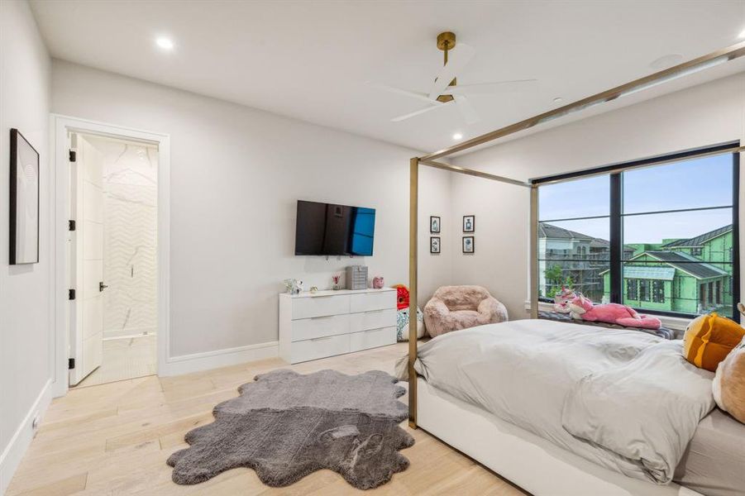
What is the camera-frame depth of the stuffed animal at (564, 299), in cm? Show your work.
Edge pixels: (569, 287), (558, 312)
Real size across the line of sight ~ 32.2 cm
Size in the image = sqrt((569 - 558)**2 + (312 - 287)**2) = 27 px
Focal length ~ 350 px
Depth = focal length * real size / size in the image = 350 * 32.2 / 27 = 417.4 cm
